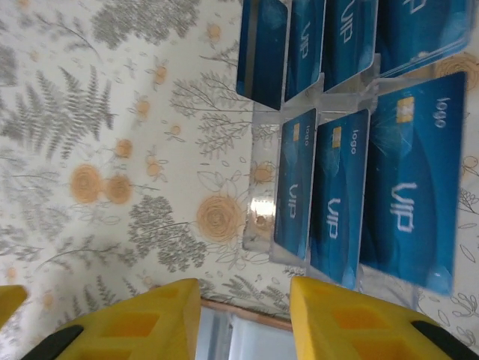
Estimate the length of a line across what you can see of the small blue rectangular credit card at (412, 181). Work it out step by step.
Physical size ≈ 8.4 cm
Endpoints: (406, 279), (418, 85)
Size in the image = √((418 − 406)² + (279 − 85)²) = 194 px
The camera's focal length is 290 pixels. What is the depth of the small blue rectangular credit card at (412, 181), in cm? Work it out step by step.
Depth = focal length × physical size ÷ size in the image = 290 × 8.4 ÷ 194 = 12.6 cm
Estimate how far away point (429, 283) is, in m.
0.11
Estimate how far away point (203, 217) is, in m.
0.26
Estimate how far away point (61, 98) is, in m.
0.31
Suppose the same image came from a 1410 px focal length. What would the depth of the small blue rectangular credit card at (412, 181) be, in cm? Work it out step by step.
Depth = focal length × physical size ÷ size in the image = 1410 × 8.4 ÷ 194 = 61.1 cm
